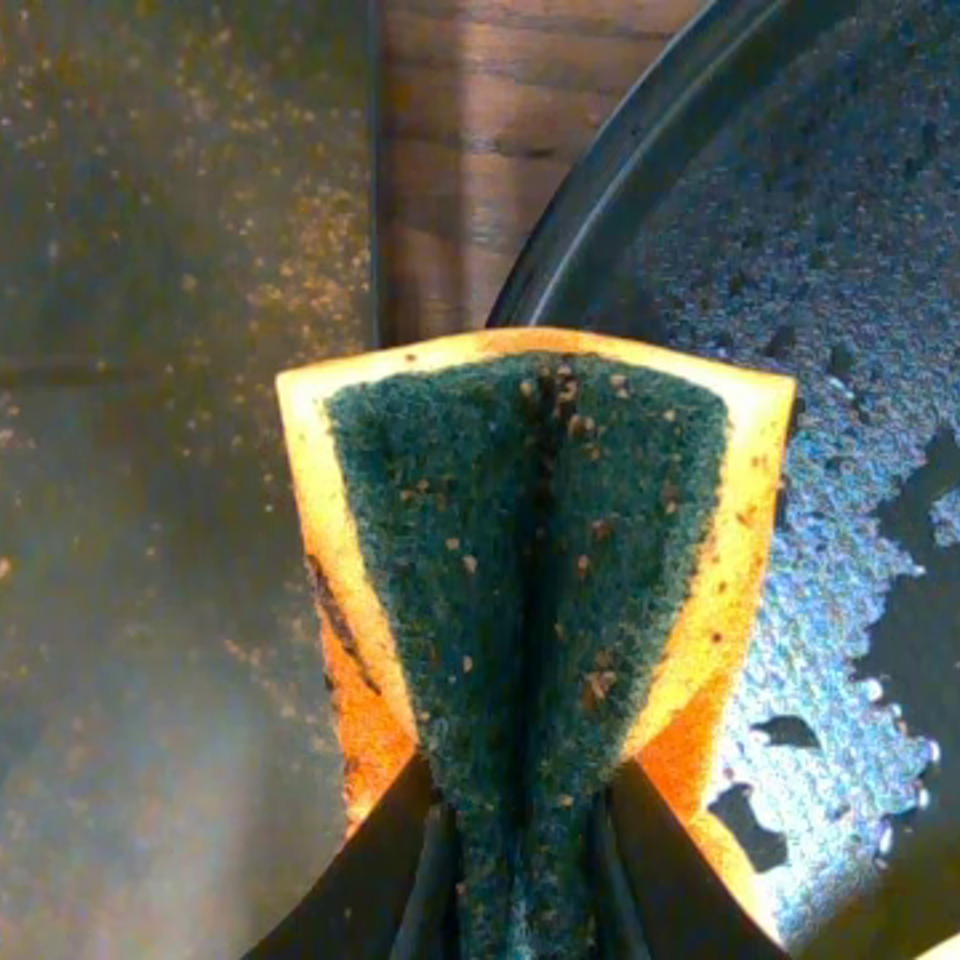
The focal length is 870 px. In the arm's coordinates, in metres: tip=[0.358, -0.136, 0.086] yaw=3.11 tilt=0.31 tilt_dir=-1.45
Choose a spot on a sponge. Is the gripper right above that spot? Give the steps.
Sponge: at (534, 468)
Where the gripper would land: (511, 789)
Offset right in the image ≈ 0.002 m
Offset up in the image ≈ 0.036 m
Image right, in the arm's axes = (cos(yaw), sin(yaw)) = (cos(3.11), sin(3.11)) = (-1.000, 0.032)
Image up, in the arm's axes = (-sin(yaw), cos(yaw)) = (-0.032, -1.000)
Move = offset right * image right + offset up * image up = 0.002 * (-1.000, 0.032) + 0.036 * (-0.032, -1.000) = (-0.003, -0.036) m
Target = tip + move = (0.358, -0.136) + (-0.003, -0.036) = (0.355, -0.172) m
Distance to move = sqrt((-0.003)^2 + (-0.036)^2) = 0.036 m
Lined up (within 0.02 m)? 0.036 >= 0.02, so no
